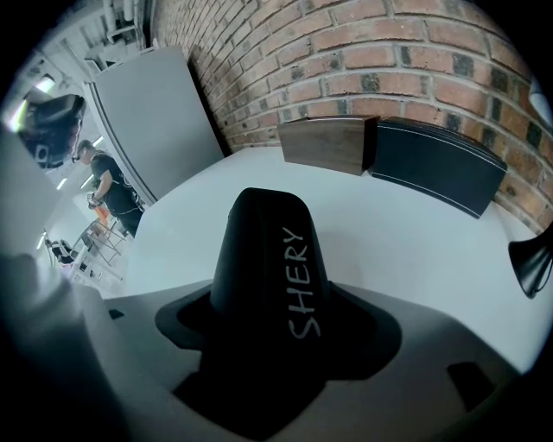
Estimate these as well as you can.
A string stretched from the surface at column 295, row 265 to the surface at column 175, row 282 would measure 174mm.
The nearer to the camera, of the surface at column 175, row 282 and the surface at column 295, row 265, is the surface at column 295, row 265.
The 3D distance between the surface at column 263, row 132 and the surface at column 191, row 237 comes to 505mm.
The surface at column 193, row 198 lies at roughly 340mm from the camera.
Between the surface at column 191, row 237 and the surface at column 263, row 132, the one lying at greater depth is the surface at column 263, row 132.
The z-distance from the camera to the surface at column 176, row 311 is 62mm.
From the look of it, the surface at column 219, row 211 is 245mm from the camera.
